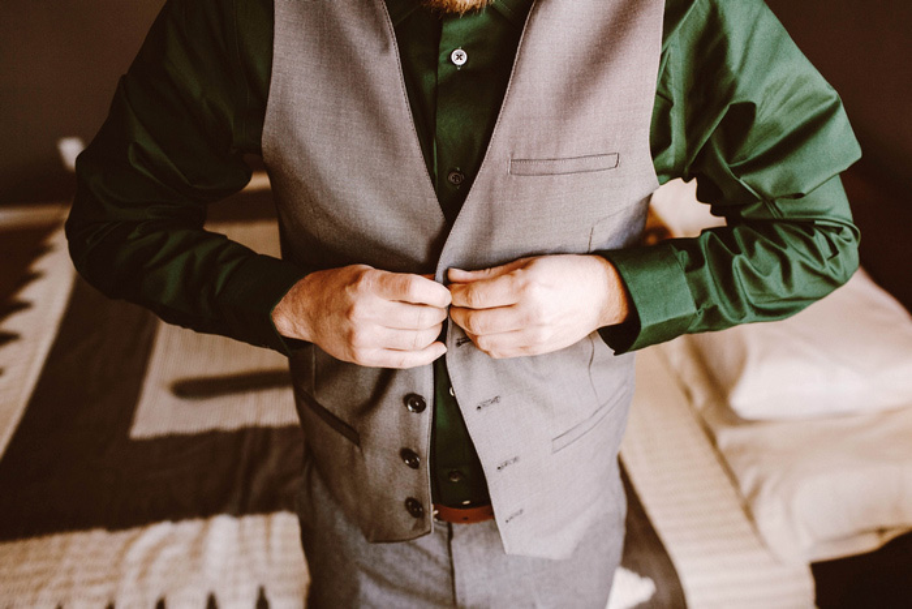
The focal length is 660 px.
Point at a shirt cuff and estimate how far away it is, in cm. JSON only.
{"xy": [650, 297], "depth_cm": 61.7}
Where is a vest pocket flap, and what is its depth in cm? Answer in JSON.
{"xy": [563, 164], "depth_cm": 58.7}
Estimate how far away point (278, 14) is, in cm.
58.5
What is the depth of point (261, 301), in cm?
63.9
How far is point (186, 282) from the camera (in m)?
0.669
